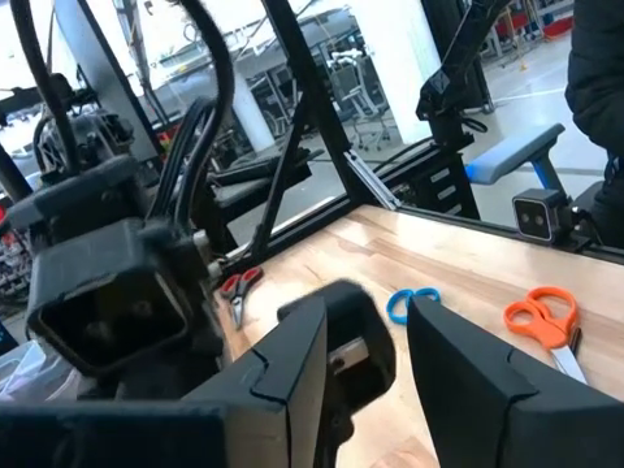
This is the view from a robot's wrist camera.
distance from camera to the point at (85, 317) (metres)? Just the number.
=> 0.149
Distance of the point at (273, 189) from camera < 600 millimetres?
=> nope
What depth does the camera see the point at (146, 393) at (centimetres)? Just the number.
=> 16.4
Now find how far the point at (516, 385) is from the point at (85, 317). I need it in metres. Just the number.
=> 0.141
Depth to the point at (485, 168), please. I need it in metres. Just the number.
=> 0.810
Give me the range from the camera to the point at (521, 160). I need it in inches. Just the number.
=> 31.8
